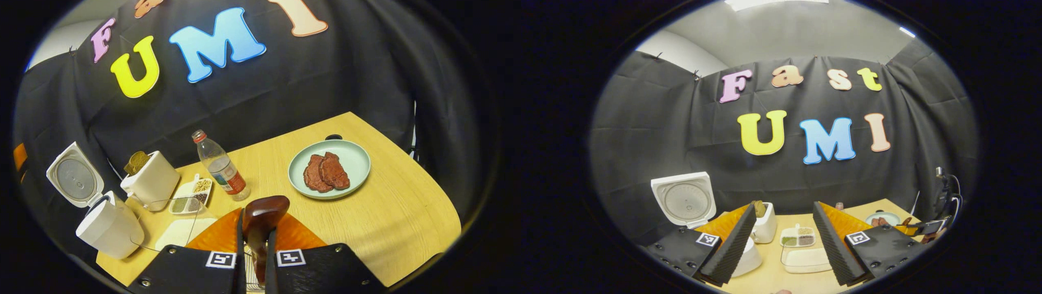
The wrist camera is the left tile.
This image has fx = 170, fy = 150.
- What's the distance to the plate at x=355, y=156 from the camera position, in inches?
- 13.9 inches.
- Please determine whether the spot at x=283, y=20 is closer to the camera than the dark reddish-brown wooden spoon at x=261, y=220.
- No.
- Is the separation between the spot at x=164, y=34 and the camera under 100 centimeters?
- Yes.
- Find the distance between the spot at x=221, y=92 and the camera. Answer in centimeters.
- 61.1 centimeters.
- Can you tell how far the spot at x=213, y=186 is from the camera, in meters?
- 0.500 meters.
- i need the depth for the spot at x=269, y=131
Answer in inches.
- 27.4 inches.
